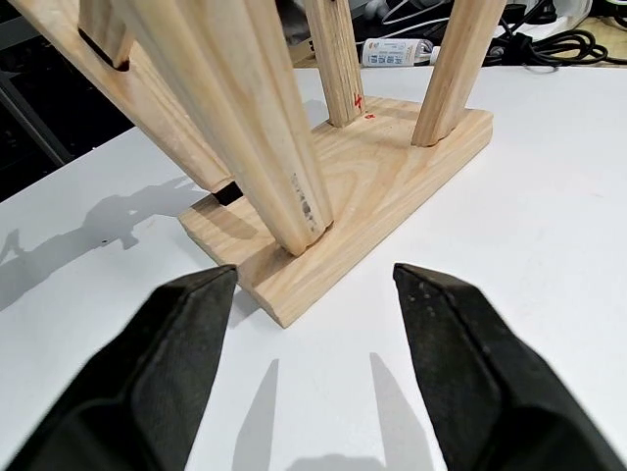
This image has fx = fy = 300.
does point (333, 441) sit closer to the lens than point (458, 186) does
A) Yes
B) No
A

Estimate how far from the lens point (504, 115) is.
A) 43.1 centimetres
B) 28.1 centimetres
B

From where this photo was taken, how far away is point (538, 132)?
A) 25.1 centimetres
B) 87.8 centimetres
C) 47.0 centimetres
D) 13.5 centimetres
A

